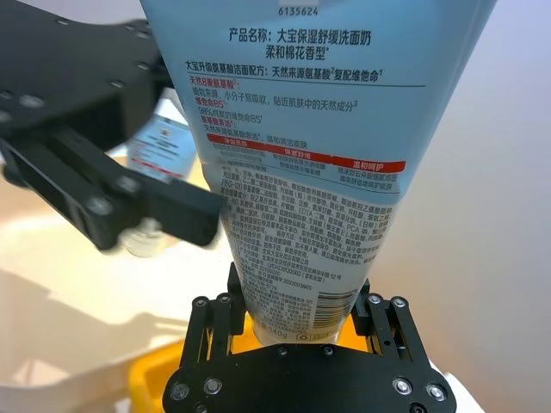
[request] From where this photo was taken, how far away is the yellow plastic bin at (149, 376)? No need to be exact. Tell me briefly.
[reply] It's 10 in away.
